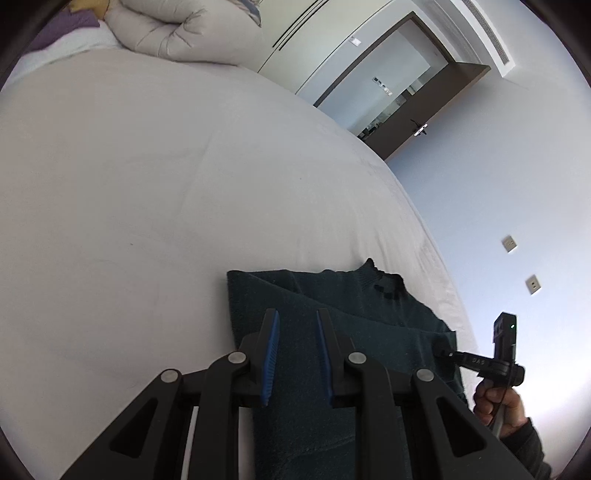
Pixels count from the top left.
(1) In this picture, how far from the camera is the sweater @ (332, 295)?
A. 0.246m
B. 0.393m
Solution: A
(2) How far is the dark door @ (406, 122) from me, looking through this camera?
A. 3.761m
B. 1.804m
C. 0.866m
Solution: B
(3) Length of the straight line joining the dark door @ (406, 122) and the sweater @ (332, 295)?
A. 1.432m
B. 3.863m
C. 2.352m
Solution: C
